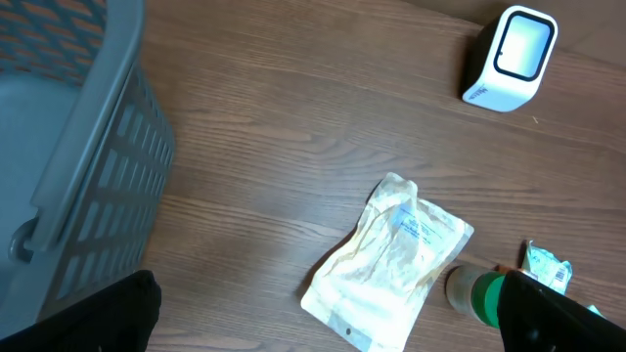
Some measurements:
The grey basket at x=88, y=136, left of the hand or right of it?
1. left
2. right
1. left
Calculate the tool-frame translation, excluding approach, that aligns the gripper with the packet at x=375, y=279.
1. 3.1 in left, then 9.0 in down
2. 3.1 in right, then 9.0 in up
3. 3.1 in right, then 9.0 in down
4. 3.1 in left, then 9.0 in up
3. 3.1 in right, then 9.0 in down
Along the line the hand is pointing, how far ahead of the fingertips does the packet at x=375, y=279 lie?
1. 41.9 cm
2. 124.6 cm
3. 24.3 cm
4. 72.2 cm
3. 24.3 cm
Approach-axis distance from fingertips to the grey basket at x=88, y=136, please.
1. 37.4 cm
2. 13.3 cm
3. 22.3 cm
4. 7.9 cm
4. 7.9 cm
